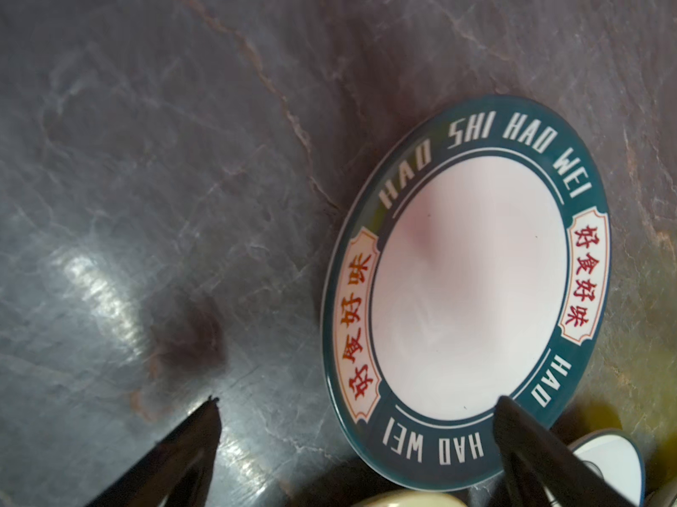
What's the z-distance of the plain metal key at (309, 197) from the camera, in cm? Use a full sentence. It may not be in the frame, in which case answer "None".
None
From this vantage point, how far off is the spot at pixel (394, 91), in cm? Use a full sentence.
The camera is separated from the spot at pixel (394, 91) by 12.3cm.
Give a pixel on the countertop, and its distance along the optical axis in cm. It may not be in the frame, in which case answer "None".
(130, 175), 9.7cm
